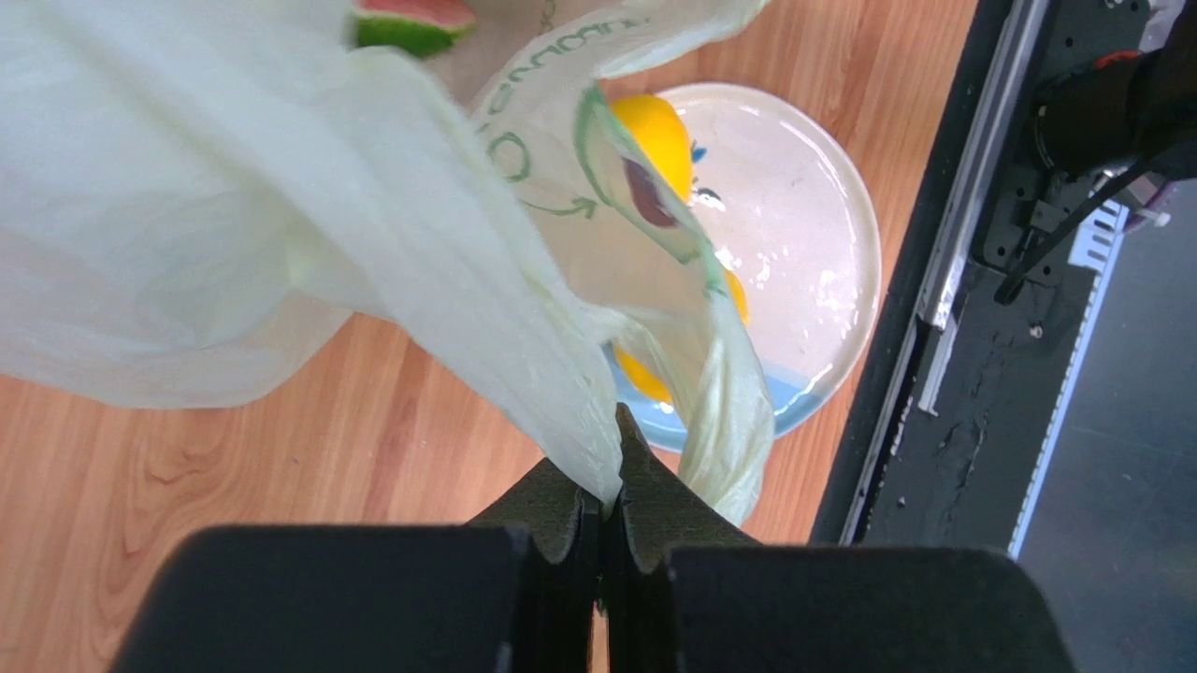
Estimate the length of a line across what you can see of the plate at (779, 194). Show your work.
Actual size ~ 18.3 cm
Edge pixels: (736, 85), (846, 375)
Size in pixels = sqrt((846 - 736)**2 + (375 - 85)**2) = 310 px
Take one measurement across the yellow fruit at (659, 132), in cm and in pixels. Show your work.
Actual size ~ 4.6 cm
Edge pixels: (632, 96), (691, 174)
Size in pixels = sqrt((691 - 632)**2 + (174 - 96)**2) = 98 px
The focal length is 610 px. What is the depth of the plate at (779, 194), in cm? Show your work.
Depth = focal length * actual size / size in pixels = 610 * 18.3 / 310 = 36.0 cm
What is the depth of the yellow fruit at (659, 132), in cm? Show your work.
Depth = focal length * actual size / size in pixels = 610 * 4.6 / 98 = 28.6 cm
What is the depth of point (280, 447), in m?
0.313
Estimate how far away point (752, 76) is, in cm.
35.0
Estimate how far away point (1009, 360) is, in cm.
41.0
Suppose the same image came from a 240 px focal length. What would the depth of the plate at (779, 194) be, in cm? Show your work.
Depth = focal length * actual size / size in pixels = 240 * 18.3 / 310 = 14.2 cm
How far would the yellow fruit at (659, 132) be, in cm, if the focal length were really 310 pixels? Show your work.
Depth = focal length * actual size / size in pixels = 310 * 4.6 / 98 = 14.6 cm
